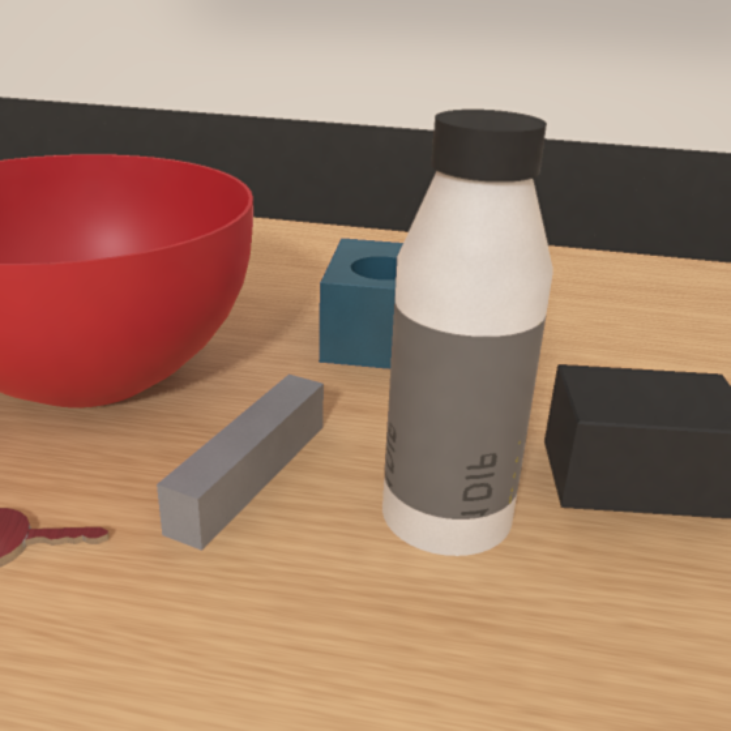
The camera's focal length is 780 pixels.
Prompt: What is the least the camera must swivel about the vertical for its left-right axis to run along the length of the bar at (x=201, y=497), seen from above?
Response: 65°

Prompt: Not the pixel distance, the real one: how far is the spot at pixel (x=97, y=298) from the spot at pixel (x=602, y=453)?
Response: 18 centimetres

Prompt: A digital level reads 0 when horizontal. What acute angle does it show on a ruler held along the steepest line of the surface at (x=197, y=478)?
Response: 0°

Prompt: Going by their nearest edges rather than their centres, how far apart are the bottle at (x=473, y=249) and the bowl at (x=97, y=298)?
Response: 8 centimetres

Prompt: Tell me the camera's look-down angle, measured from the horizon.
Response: 28°

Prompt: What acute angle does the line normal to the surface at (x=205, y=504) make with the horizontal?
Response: 0°

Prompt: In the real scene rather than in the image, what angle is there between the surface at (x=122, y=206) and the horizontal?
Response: 77°

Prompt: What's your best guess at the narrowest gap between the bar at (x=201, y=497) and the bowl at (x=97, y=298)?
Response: 3 centimetres

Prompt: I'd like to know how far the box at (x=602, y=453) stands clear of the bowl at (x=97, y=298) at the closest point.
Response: 13 centimetres

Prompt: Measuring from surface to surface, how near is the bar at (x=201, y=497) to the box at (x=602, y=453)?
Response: 9 centimetres

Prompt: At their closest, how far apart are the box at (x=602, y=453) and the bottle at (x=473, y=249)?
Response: 2 centimetres

